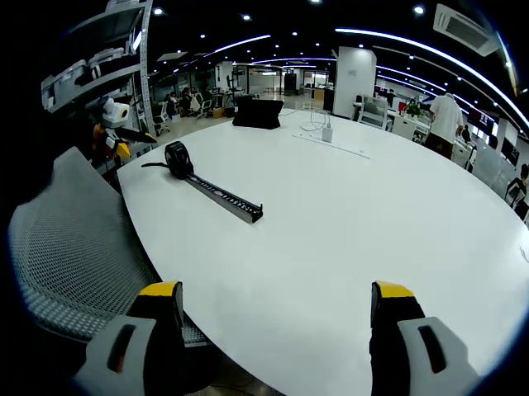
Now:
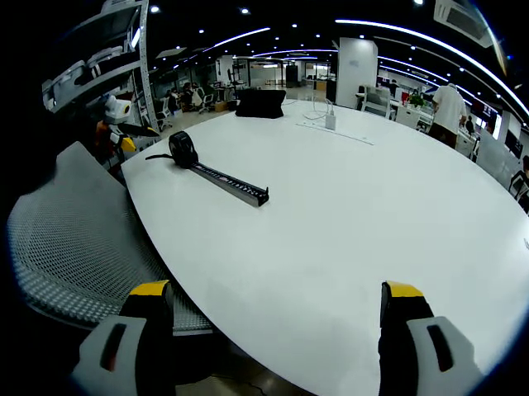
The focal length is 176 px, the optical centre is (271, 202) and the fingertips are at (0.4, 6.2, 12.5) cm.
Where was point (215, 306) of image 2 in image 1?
[207, 319]
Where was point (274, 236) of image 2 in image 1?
[268, 253]
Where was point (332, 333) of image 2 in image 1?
[322, 340]
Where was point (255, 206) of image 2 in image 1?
[249, 222]
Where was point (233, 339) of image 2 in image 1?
[224, 350]
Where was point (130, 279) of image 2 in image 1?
[126, 293]
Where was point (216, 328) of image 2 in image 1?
[209, 341]
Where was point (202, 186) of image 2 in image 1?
[197, 198]
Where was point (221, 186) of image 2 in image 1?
[216, 200]
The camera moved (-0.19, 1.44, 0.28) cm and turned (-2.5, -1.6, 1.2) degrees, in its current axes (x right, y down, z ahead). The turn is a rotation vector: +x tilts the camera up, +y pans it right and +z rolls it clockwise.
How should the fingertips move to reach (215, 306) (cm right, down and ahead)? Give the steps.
Same point in image 1: (207, 319)
Lens distortion: too large to triangulate
Estimated depth ~ 16.0 cm
Right of the camera ~ -6.1 cm
Down from the camera ~ 11.3 cm
Offset = (right, down, depth) - fingertips = (-6.1, 11.3, 16.0) - (0.4, 6.2, 12.5) = (-6.5, 5.1, 3.5) cm
If I closed now, would that point be between the fingertips? no
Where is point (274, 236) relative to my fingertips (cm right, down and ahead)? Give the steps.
Same point in image 1: (268, 253)
Lens distortion: small
Corrected for the turn = (268, 253) rotated by (2.5, 1.6, -1.2) degrees = (274, 245)
Disparity in y = 245 - 236 = 9 px, too small to triangulate
Estimated depth ~ 23.3 cm
Right of the camera = (x - centre x) * depth / focal length = (274 - 271) * 23.3 / 176 = 0.4 cm
Down from the camera = (y - centre y) * depth / focal length = (236 - 202) * 23.3 / 176 = 4.5 cm
Offset = (right, down, depth) - fingertips = (0.4, 4.5, 23.3) - (0.4, 6.2, 12.5) = (0.0, -1.7, 10.8) cm
If I closed now, would that point be between the fingertips? no
